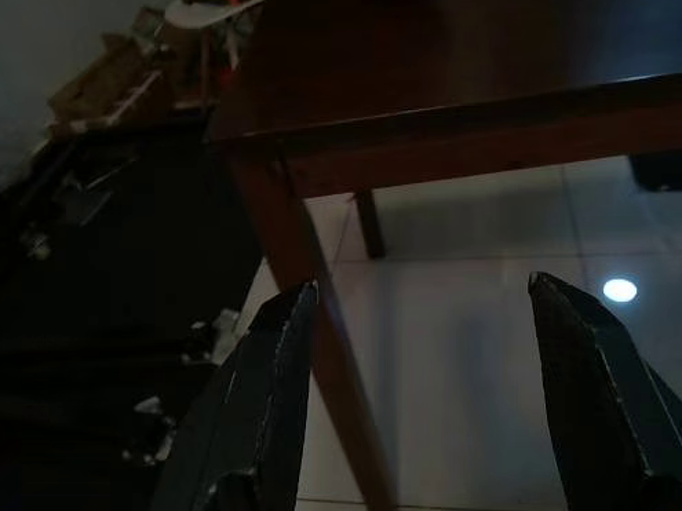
The spot at (261, 318) — depth (millimetres)? A rough figure will do.
From the viewpoint of this photo, the spot at (261, 318) is 96 millimetres away.

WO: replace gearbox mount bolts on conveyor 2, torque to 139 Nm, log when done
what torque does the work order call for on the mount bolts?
139 Nm

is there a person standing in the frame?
No, nobody in view

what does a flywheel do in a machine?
Stores rotational energy and smooths out speed

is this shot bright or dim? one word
Dim

Under 1000 millimetres from the camera, the table leg at pixel (327, 394)? Write 1 for yes and 0 for no.
1

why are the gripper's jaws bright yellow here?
They aren't yellow, the jaws are black or very dark.

